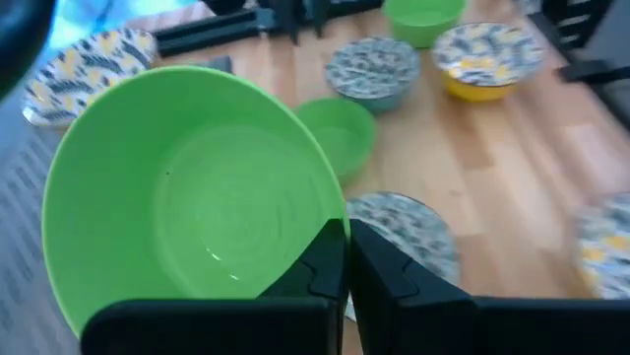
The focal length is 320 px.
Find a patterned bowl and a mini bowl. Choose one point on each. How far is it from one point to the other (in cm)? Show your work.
Patterned bowl: pixel (110, 55), depth ~ 30.6 cm
Mini bowl: pixel (372, 68), depth ~ 45.9 cm
Offset in the image plane ~ 28.3 cm
Depth offset = 45.9 - 30.6 = 15.3 cm
Distance = sqrt(offset in the image plane**2 + depth offset**2) = sqrt(28.3**2 + 15.3**2) = 32.2 cm
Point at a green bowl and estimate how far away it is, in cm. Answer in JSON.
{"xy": [193, 197], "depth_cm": 15.2}
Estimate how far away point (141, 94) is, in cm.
11.8
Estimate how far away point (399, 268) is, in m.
0.070
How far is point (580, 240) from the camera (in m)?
0.287
